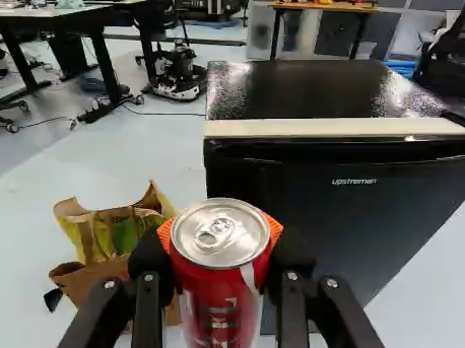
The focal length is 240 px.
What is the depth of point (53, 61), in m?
3.487
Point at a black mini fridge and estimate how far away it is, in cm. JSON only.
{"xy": [343, 149], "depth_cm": 37.1}
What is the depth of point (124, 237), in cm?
100.0
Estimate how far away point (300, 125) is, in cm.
40.1
